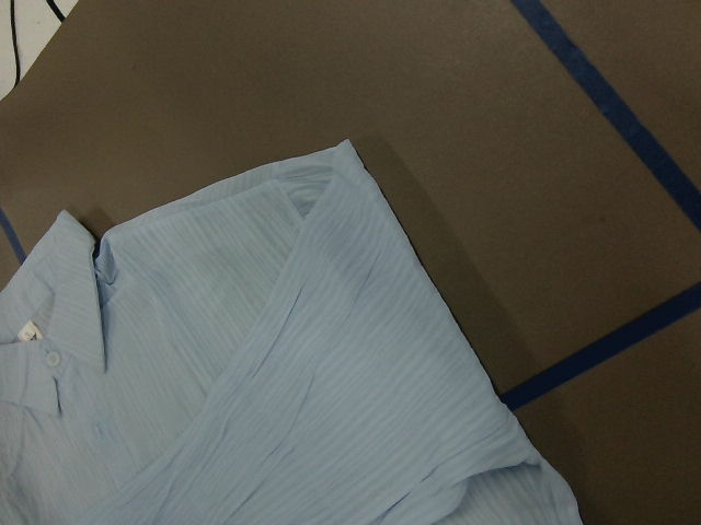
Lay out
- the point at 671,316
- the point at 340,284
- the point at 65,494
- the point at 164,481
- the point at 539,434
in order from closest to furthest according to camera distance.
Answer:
the point at 671,316 → the point at 539,434 → the point at 340,284 → the point at 164,481 → the point at 65,494

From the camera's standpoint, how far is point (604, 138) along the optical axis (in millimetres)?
242

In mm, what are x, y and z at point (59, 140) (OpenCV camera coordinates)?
(-229, -94, 395)

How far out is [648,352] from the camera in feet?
0.781

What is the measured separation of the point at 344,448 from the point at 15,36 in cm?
42.5

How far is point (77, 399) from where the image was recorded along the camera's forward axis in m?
0.398

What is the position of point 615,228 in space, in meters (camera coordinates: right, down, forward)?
(0.126, -0.016, 0.242)

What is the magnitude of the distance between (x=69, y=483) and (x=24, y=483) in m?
0.057

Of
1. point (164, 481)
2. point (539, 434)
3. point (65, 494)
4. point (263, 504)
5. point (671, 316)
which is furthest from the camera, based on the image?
point (65, 494)

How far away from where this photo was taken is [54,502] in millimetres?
416

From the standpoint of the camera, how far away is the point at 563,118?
9.80 inches

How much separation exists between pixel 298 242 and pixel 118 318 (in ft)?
0.545

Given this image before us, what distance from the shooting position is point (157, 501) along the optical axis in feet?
1.198

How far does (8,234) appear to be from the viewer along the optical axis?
1.397 feet

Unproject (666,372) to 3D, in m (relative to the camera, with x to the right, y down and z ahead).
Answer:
(0.147, 0.052, 0.235)

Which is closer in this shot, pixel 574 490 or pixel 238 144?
pixel 574 490

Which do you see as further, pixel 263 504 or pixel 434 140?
pixel 263 504

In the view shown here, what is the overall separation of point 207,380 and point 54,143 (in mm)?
227

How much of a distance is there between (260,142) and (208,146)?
41 mm

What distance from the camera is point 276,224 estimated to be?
316 millimetres

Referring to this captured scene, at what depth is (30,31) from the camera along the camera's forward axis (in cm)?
41.4

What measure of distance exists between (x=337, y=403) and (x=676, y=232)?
19.7 cm

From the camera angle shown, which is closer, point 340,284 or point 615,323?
point 615,323
